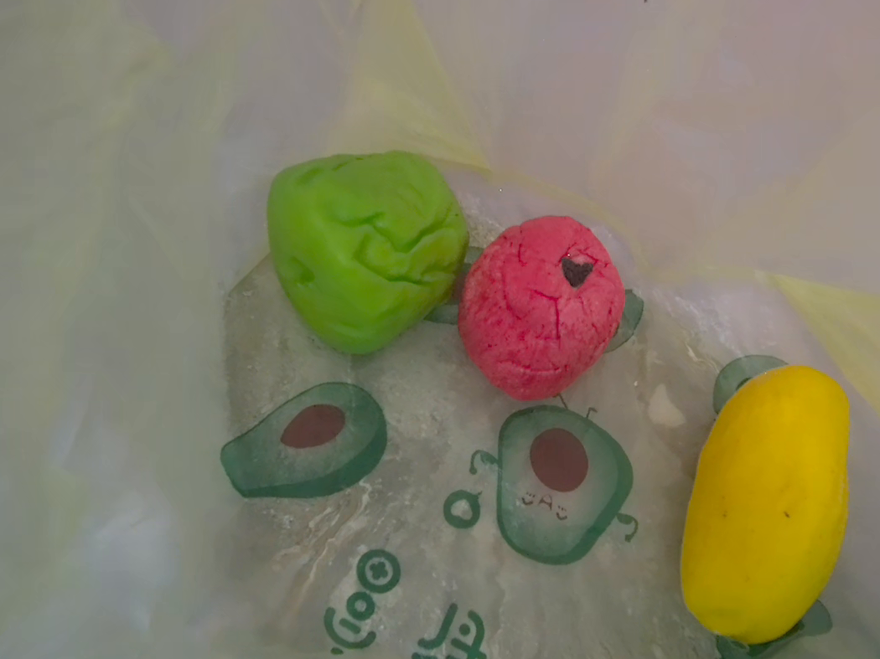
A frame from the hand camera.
the cracked round pink-red fruit at (540, 301)_width: 6.6cm
point-to-point distance the cracked round pink-red fruit at (540, 301)–the yellow fruit at (764, 528): 11.1cm
the yellow fruit at (764, 528) tip-to-tip length: 10.0cm
